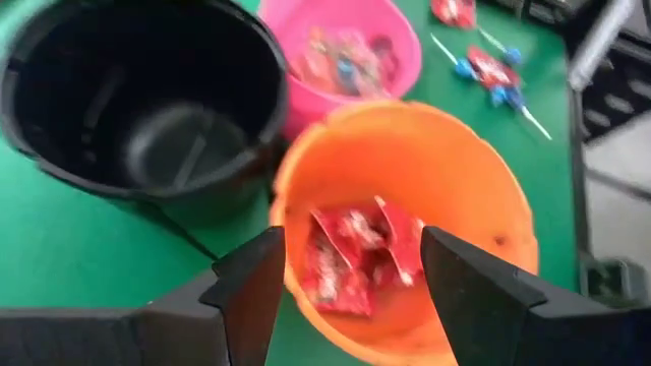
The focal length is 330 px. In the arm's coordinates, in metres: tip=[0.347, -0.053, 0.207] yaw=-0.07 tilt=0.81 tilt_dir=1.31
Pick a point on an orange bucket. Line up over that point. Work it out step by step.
Orange bucket: pixel (394, 150)
Where the gripper would land: (293, 307)
Error right in the image ≈ 0.070 m
Error up in the image ≈ 0.116 m
Image right, in the arm's axes = (cos(yaw), sin(yaw)) = (cos(-0.07), sin(-0.07)) = (0.998, -0.070)
Image up, in the arm's axes = (-sin(yaw), cos(yaw)) = (0.070, 0.998)
Move = error right × image right + error up × image up = 0.070 × (0.998, -0.070) + 0.116 × (0.070, 0.998) = (0.078, 0.111) m
New position = tip + move = (0.347, -0.053) + (0.078, 0.111) = (0.425, 0.058) m
Distance to move = √(0.078² + 0.111²) = 0.136 m
Lined up before the move (within 0.02 m)? 0.136 ≥ 0.02, so no
